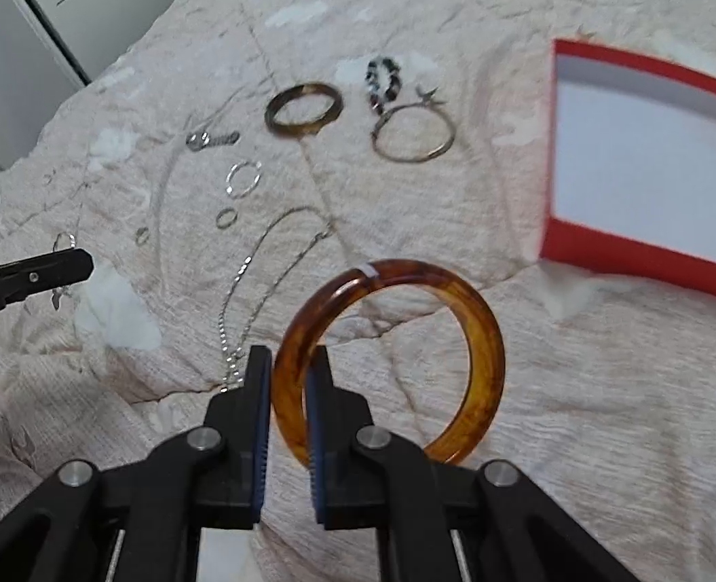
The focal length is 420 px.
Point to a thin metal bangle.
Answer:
[412, 134]

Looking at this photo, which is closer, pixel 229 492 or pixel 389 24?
pixel 229 492

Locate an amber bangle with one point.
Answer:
(469,334)

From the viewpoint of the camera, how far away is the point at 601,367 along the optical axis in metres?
0.191

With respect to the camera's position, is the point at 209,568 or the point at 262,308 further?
the point at 262,308

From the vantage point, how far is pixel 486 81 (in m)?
0.324

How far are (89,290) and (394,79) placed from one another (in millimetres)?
344

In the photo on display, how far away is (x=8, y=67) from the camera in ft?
2.703

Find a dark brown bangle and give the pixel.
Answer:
(303, 109)

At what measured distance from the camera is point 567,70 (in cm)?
29.5

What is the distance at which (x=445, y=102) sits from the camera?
326mm

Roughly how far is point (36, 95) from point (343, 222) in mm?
1320

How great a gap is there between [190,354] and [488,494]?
0.822 feet

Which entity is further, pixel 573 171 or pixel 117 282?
pixel 117 282

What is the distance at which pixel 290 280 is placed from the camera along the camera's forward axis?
11.23 inches

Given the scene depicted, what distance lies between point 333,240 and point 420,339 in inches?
3.89

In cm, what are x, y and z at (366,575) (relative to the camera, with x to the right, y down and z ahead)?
(1.0, 14.0, 17.2)

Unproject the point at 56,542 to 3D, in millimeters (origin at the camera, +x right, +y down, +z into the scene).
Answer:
(-45, 42, 44)

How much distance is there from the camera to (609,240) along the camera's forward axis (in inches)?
7.50

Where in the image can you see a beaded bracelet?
(381, 80)

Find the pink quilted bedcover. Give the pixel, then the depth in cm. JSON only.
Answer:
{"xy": [588, 425], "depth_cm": 17.9}

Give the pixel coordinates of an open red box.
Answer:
(665, 259)

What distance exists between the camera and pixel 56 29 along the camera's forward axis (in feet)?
2.538
